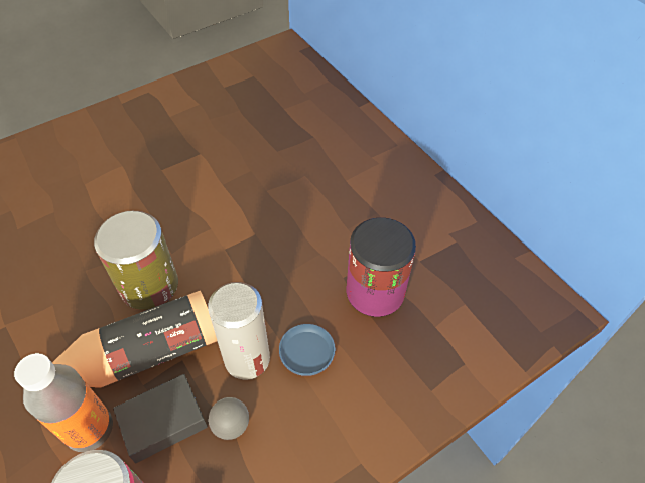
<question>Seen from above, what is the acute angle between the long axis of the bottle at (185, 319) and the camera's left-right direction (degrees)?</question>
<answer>25 degrees</answer>
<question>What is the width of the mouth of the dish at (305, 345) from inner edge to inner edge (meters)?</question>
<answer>0.062 m</answer>
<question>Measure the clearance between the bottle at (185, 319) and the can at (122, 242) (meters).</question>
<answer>0.022 m</answer>
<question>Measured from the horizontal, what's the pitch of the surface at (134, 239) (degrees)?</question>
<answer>0 degrees</answer>
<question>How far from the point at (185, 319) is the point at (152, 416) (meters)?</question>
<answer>0.106 m</answer>
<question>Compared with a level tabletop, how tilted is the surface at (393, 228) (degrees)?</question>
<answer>0 degrees</answer>
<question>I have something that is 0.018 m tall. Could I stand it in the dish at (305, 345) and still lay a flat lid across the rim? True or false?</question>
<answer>false</answer>
